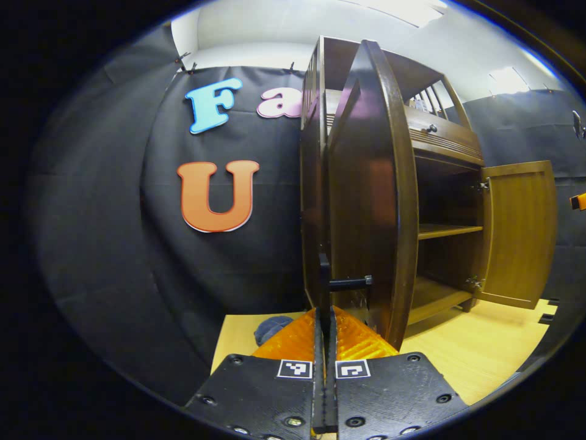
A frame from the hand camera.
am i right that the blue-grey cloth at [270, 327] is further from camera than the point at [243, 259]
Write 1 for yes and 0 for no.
0
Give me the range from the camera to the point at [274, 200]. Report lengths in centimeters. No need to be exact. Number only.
71
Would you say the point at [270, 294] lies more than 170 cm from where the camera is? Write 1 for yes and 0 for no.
0
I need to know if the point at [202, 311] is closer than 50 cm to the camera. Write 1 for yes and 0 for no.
0
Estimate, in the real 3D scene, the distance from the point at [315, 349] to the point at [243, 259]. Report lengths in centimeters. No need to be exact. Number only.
64
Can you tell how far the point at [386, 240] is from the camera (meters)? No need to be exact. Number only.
0.11
